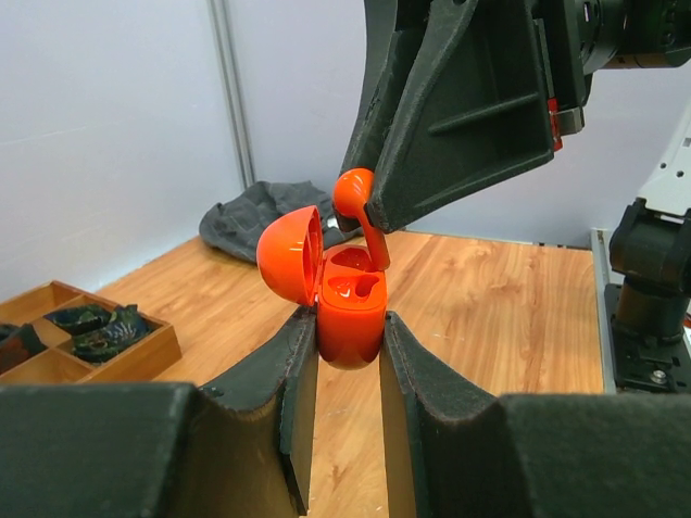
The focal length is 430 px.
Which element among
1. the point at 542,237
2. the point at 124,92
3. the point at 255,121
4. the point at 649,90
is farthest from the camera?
the point at 255,121

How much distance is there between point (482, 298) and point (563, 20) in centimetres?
45.6

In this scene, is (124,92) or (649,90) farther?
(124,92)

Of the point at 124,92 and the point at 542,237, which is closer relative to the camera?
the point at 124,92

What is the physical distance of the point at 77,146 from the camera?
2.131 ft

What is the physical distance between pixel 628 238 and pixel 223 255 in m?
0.608

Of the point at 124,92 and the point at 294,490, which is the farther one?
the point at 124,92

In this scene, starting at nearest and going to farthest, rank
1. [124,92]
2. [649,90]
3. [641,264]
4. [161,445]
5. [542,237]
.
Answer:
1. [161,445]
2. [641,264]
3. [649,90]
4. [124,92]
5. [542,237]

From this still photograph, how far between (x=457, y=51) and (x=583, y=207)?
70.6cm

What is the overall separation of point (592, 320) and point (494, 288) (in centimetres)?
12.9

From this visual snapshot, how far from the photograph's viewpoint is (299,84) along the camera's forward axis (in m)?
0.857

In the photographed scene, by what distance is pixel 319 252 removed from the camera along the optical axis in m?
0.137

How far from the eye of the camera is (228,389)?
0.249ft

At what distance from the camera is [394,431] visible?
87 mm

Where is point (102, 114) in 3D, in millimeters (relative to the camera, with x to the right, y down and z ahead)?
(-387, -230, 677)

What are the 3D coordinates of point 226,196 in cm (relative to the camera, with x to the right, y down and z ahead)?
(-26.8, -14.2, 96.1)

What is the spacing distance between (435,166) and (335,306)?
5.8 centimetres

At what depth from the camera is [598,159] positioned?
69.4 centimetres

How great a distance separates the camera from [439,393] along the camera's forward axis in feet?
0.248

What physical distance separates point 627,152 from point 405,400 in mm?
772

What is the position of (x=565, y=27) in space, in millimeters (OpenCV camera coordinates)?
(80, -84, 152)

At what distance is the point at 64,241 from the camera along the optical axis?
0.648 m

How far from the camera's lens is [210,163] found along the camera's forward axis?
90.3 cm
